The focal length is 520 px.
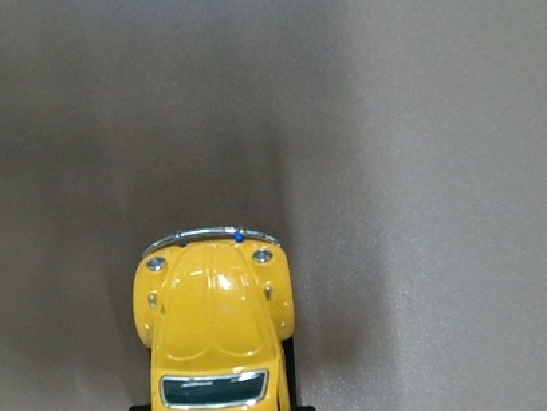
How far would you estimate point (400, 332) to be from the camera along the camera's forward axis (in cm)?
16.2

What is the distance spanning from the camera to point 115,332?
0.527 ft

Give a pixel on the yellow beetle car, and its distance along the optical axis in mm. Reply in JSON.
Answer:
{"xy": [216, 380], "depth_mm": 123}

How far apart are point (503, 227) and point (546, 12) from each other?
6.5 centimetres

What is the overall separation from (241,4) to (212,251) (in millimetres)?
76

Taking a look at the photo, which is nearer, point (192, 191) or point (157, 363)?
point (157, 363)

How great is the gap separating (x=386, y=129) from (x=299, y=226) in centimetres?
3.9

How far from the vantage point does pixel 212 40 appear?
0.516 feet

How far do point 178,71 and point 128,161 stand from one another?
31 millimetres

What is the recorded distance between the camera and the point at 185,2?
157 millimetres

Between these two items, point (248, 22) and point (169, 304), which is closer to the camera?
point (169, 304)

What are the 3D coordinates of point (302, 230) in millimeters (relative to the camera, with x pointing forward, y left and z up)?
(160, -9, -8)

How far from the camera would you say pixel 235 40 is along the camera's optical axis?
157 mm

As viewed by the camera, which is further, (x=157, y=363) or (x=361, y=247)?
(x=361, y=247)

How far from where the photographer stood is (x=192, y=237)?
14.9 cm

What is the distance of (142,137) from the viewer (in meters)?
0.16

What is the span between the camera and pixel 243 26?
157 millimetres

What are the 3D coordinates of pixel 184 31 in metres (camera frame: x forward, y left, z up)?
(0.157, 0.027, 0.051)
